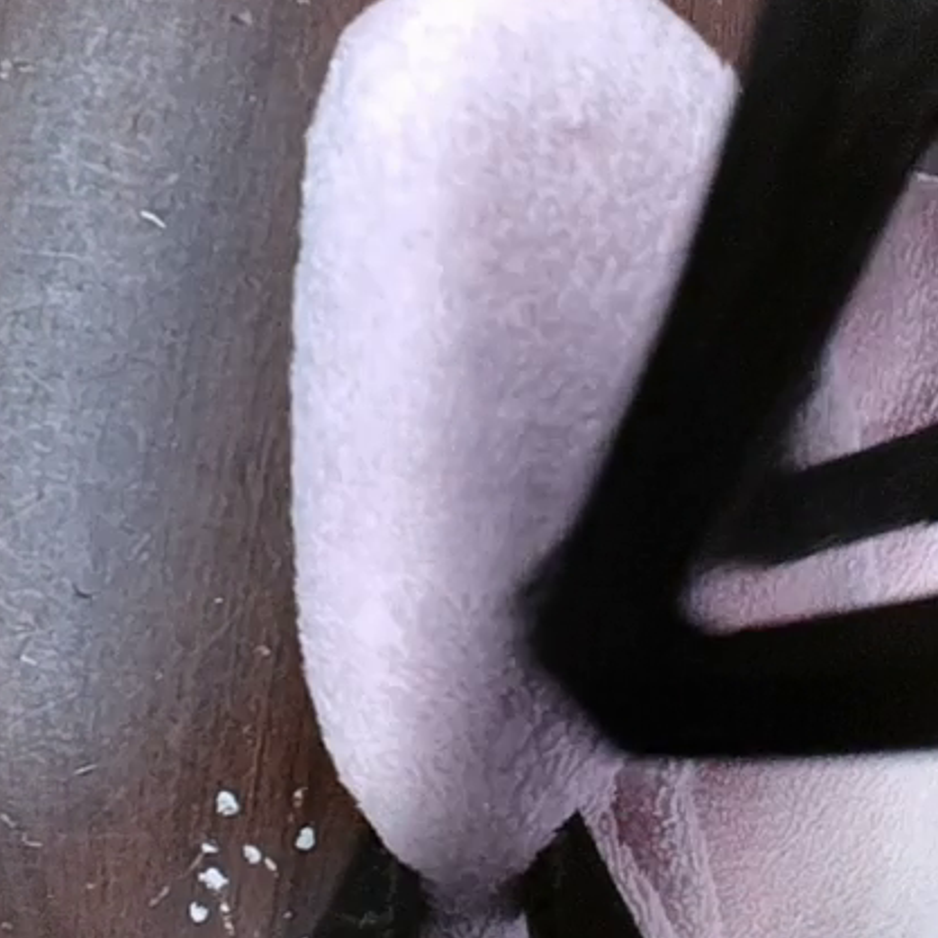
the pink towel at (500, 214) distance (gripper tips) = 7.7 cm
